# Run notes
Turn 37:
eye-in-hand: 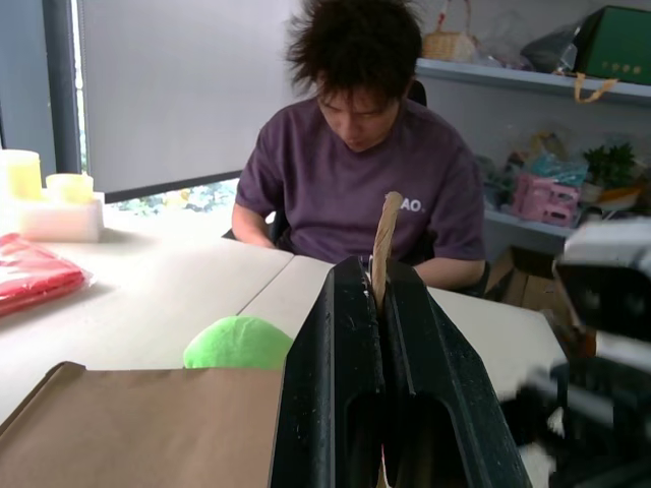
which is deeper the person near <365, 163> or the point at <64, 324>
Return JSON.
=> {"value": "person near <365, 163>"}
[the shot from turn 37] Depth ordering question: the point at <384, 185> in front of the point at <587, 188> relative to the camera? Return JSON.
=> {"value": true}
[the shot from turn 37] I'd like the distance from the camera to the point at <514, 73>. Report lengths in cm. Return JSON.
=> {"value_cm": 129}
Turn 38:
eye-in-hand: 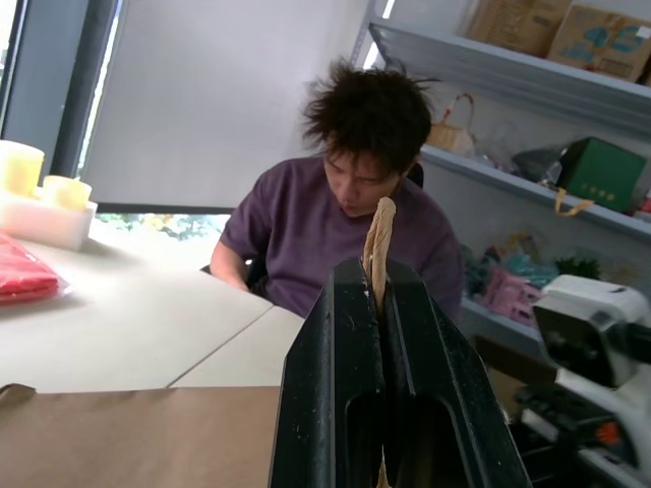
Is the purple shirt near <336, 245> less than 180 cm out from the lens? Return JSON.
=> {"value": true}
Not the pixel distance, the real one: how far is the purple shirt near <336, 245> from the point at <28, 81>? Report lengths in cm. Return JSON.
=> {"value_cm": 76}
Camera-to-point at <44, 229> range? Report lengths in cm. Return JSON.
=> {"value_cm": 55}
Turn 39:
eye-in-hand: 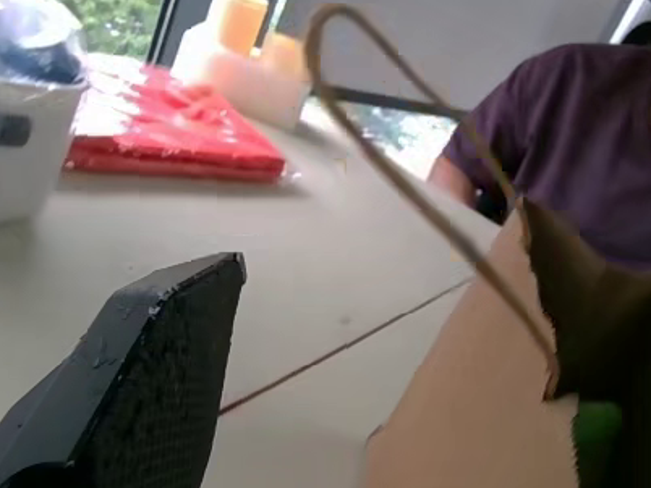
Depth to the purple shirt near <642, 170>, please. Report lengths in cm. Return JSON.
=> {"value_cm": 83}
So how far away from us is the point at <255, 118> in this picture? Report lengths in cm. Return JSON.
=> {"value_cm": 71}
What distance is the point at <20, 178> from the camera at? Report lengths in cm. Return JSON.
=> {"value_cm": 36}
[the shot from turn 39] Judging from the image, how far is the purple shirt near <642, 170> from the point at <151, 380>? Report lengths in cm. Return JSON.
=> {"value_cm": 89}
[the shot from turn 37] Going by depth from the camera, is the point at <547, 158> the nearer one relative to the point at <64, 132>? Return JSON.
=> {"value": false}
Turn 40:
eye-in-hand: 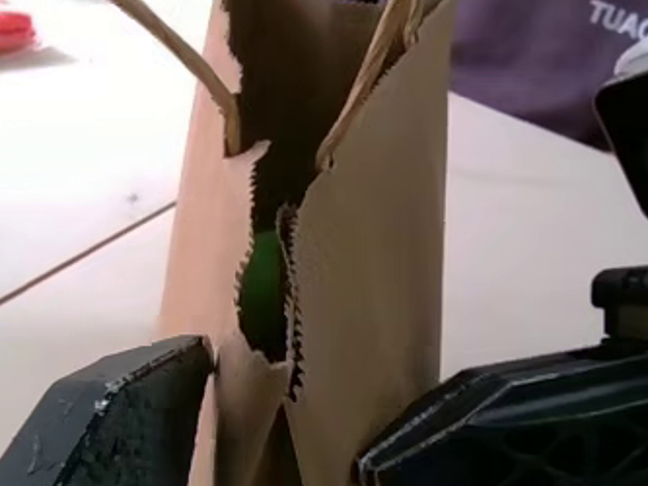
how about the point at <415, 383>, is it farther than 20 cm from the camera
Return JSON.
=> {"value": false}
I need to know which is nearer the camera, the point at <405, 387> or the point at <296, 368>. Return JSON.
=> {"value": "point at <296, 368>"}
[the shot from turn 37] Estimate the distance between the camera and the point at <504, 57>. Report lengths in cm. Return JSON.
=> {"value_cm": 143}
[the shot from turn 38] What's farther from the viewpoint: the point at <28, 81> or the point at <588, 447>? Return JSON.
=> {"value": "point at <28, 81>"}
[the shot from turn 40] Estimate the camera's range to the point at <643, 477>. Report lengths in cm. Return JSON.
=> {"value_cm": 14}
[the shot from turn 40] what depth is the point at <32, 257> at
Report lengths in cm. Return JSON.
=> {"value_cm": 33}
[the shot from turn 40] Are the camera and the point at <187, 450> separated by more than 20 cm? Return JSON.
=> {"value": false}
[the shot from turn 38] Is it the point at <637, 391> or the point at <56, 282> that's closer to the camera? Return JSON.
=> {"value": "point at <637, 391>"}
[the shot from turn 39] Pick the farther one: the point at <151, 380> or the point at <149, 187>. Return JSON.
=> {"value": "point at <149, 187>"}
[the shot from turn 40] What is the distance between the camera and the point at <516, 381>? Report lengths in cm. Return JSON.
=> {"value_cm": 13}
